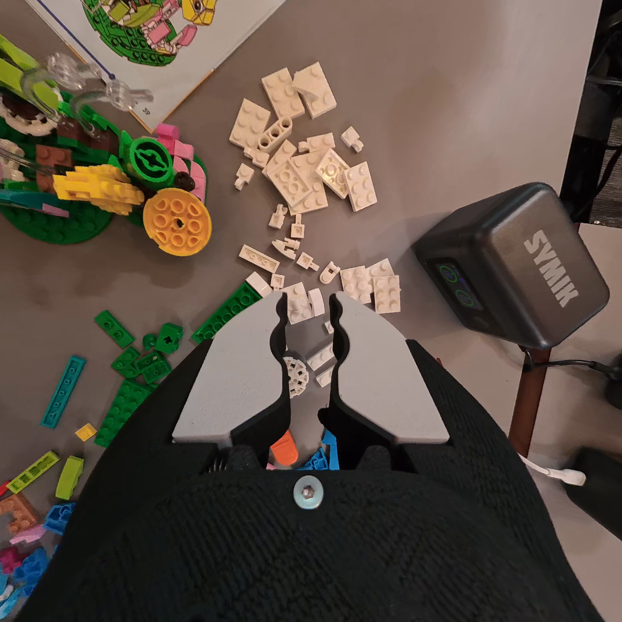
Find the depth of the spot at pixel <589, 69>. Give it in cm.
I'd estimate 21.1 centimetres.
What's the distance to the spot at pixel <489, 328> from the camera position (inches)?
Close to 6.0 inches.
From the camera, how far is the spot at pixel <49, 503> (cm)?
I'd say 17.1 centimetres.
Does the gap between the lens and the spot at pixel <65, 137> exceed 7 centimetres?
Yes
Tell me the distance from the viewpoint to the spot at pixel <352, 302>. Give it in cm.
Roughly 11.7 centimetres.
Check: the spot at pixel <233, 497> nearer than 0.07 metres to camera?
Yes
